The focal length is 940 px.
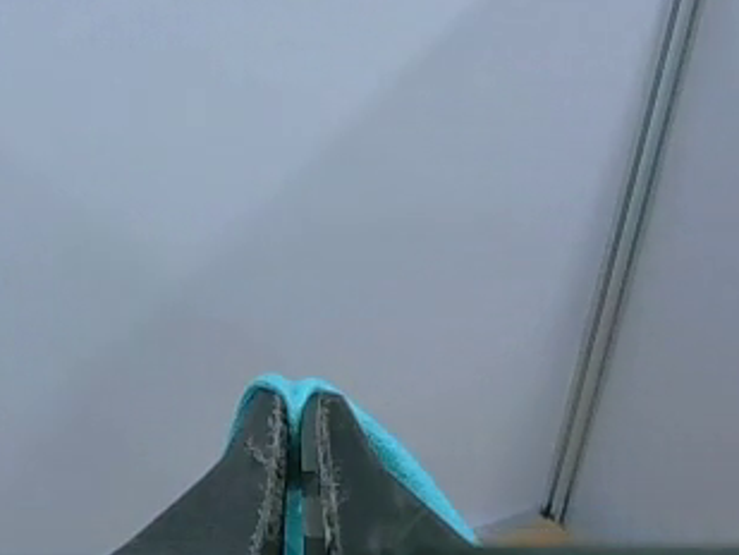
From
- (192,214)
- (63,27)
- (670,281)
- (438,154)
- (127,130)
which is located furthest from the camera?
(670,281)

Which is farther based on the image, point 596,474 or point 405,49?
point 596,474

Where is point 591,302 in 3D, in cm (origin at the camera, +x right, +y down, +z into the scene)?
(27.2, 3.1, 116.9)

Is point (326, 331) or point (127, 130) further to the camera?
point (326, 331)

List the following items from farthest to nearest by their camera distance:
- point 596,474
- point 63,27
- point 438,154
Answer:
point 596,474, point 438,154, point 63,27

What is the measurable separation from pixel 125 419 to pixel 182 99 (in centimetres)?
30.3

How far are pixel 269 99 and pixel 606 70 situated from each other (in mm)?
407

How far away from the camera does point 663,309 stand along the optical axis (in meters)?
1.123

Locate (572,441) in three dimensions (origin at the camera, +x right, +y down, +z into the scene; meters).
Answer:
(0.266, 0.216, 1.249)

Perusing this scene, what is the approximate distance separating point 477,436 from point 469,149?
377 mm

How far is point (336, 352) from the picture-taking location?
96.9 cm

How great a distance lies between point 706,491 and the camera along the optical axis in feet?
3.596

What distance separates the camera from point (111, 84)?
0.727m

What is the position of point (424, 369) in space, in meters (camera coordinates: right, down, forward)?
(0.060, 0.103, 1.052)

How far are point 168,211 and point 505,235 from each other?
15.71 inches

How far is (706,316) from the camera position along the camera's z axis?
42.22 inches

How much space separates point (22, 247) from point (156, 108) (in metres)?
0.155

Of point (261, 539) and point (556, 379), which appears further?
point (556, 379)

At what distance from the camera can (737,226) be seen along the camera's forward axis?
1.026m

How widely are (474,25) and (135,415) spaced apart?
1.600 ft

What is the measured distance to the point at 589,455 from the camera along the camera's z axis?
125.3 centimetres

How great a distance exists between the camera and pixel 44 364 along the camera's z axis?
2.599 feet

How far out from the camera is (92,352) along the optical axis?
0.813 metres
